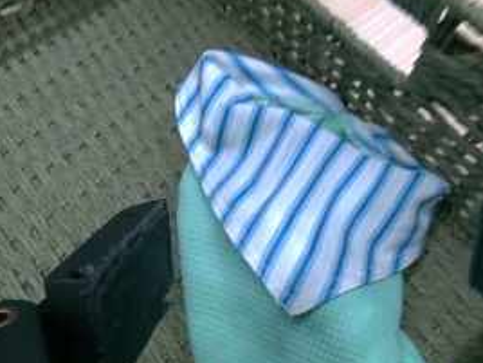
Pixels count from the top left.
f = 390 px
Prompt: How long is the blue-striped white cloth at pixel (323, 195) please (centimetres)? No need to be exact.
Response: About 14 cm.

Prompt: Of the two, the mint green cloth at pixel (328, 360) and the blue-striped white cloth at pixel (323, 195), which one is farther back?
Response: I think the blue-striped white cloth.

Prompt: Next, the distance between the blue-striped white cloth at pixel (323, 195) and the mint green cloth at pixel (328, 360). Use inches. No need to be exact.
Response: It comes to 3 in.

